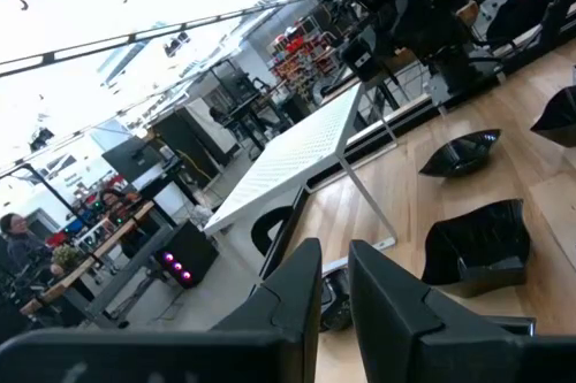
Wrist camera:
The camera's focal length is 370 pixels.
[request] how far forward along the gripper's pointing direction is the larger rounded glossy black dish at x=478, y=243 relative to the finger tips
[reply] 0.213 m forward.
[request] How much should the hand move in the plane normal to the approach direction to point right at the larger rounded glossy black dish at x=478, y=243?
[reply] The gripper should go 0.150 m to the right and 0.105 m down.
